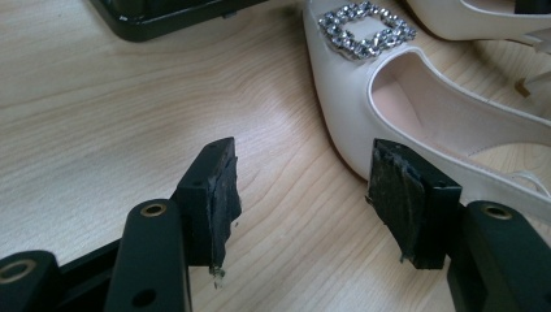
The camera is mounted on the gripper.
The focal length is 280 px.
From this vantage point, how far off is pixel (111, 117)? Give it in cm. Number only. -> 13.6
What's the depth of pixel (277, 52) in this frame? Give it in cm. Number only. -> 18.9
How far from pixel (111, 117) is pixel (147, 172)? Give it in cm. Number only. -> 3.3
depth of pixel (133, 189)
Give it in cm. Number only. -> 12.9
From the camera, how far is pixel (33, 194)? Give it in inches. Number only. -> 4.5
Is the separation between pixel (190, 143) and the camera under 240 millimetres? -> yes
